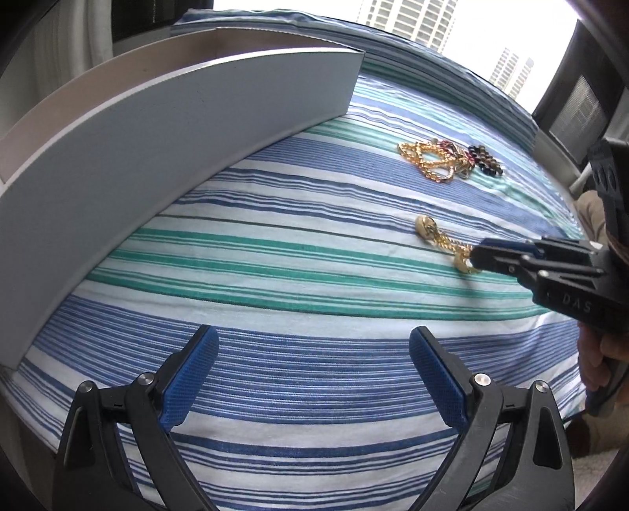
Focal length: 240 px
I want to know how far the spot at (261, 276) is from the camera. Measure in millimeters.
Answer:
148 mm
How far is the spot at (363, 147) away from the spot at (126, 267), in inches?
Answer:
10 in
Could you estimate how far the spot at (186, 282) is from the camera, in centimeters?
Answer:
14 cm
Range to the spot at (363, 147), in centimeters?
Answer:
25 cm
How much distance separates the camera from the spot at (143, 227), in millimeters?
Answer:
148 mm
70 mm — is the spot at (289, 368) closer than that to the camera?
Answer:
no
